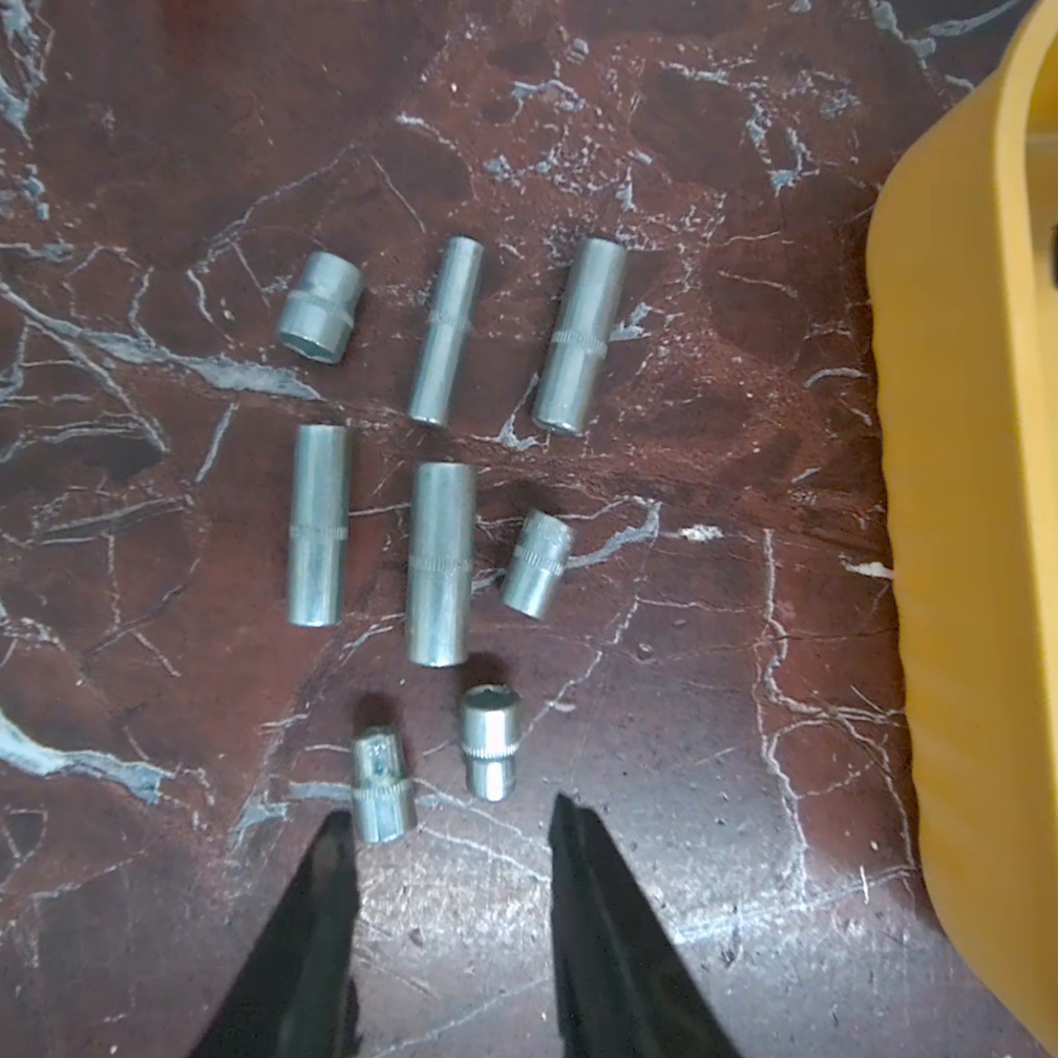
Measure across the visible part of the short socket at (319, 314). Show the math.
True size ≈ 2.5 cm
Edge pixels: (305, 355), (340, 258)
Size in pixels = √((340 − 305)² + (355 − 258)²) = 103 px
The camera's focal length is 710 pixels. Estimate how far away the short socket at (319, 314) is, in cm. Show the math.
Distance = focal length × true size ÷ size in pixels = 710 × 2.5 ÷ 103 = 17.2 cm
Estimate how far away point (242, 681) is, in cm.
18.9
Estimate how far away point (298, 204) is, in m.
0.196
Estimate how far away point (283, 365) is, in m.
0.194
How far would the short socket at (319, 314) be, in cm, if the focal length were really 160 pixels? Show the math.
Distance = focal length × true size ÷ size in pixels = 160 × 2.5 ÷ 103 = 3.9 cm
